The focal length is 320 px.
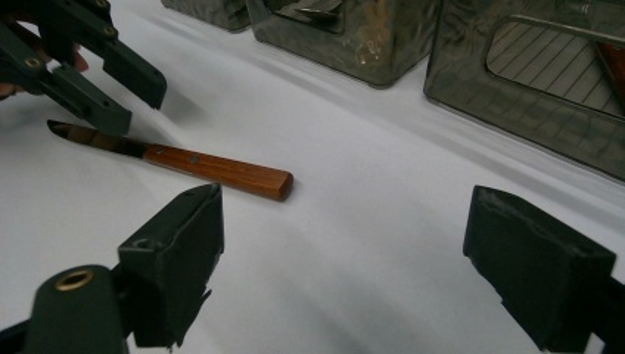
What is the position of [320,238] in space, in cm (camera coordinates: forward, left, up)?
(15.6, -0.4, -2.9)

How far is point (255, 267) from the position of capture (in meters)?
0.150

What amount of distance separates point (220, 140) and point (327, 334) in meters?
0.137

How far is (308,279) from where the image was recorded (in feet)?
0.470

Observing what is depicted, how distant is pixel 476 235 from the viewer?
9.0cm

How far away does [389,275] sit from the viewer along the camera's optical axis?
0.140 meters

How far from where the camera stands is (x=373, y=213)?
16.1 cm

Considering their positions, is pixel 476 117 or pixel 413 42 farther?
pixel 413 42

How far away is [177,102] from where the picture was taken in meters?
0.246

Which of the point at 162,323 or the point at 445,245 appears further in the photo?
the point at 445,245

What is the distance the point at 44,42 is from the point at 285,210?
0.194 metres

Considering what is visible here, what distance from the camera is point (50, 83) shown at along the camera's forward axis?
165mm

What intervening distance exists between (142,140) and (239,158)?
0.258 ft

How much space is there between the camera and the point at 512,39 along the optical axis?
243 millimetres

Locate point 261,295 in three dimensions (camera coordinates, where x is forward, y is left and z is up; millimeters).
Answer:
(141, 22, -52)

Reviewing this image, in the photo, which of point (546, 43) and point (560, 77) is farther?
point (546, 43)

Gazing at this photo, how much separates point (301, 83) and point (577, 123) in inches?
6.62

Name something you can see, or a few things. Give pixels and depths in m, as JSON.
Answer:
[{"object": "knife", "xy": [223, 168], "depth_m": 0.181}]
